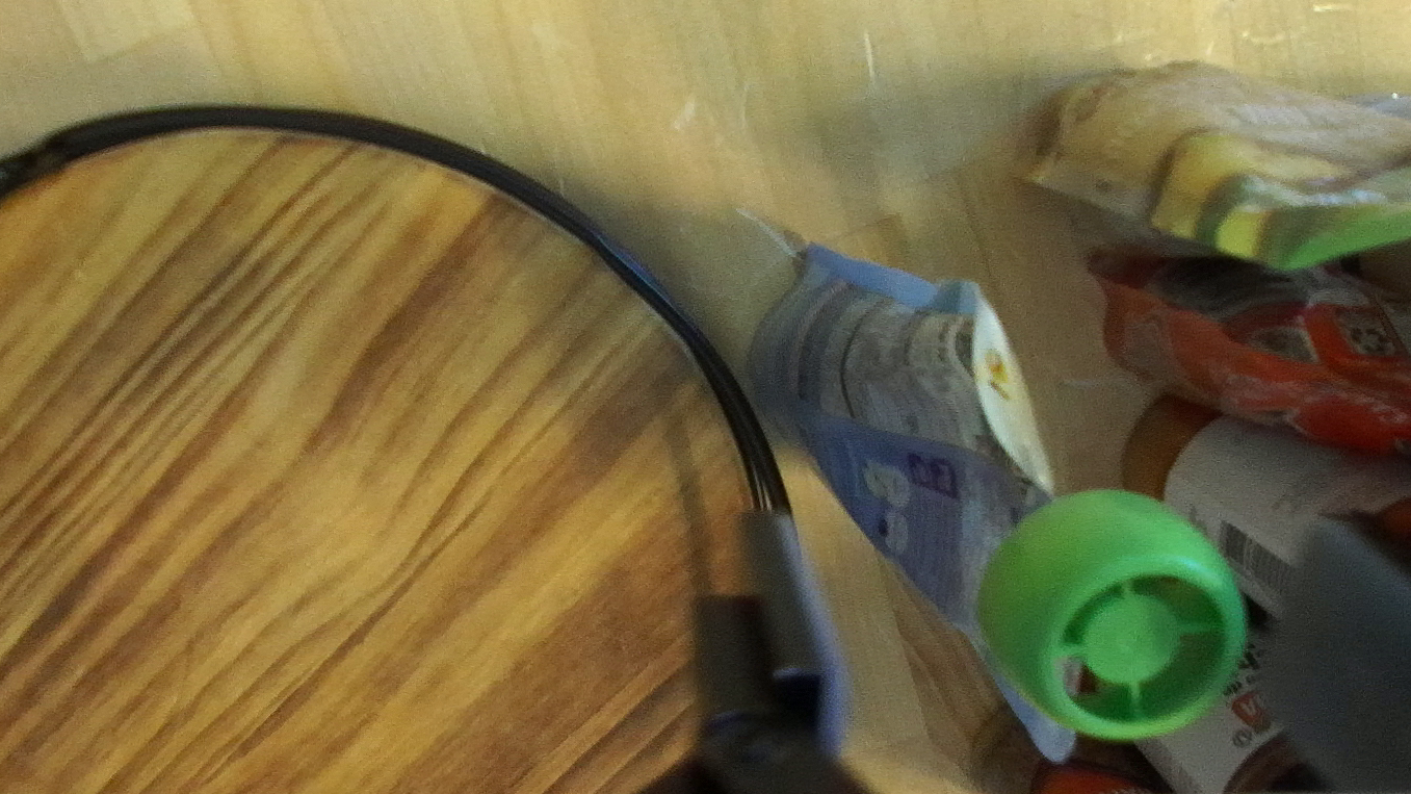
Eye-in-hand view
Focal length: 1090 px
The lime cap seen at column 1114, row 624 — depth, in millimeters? 140
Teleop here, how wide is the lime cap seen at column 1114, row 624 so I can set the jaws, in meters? 0.033
